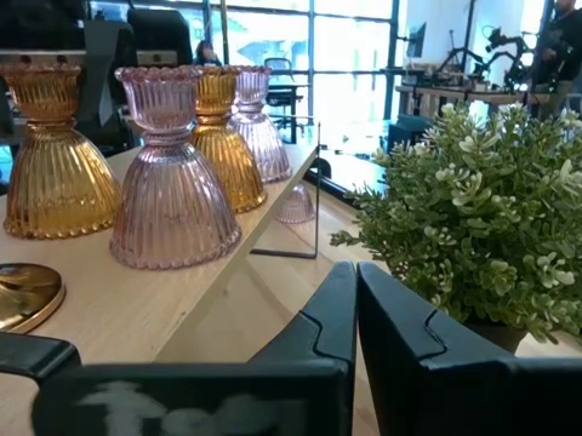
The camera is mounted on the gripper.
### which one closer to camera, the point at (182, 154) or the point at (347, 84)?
point at (182, 154)

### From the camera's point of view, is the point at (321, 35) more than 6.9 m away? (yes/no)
no

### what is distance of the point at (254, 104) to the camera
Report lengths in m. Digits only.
0.33

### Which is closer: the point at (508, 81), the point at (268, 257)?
point at (268, 257)

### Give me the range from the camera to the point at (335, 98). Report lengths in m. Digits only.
4.38

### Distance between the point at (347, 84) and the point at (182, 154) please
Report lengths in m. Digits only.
4.39

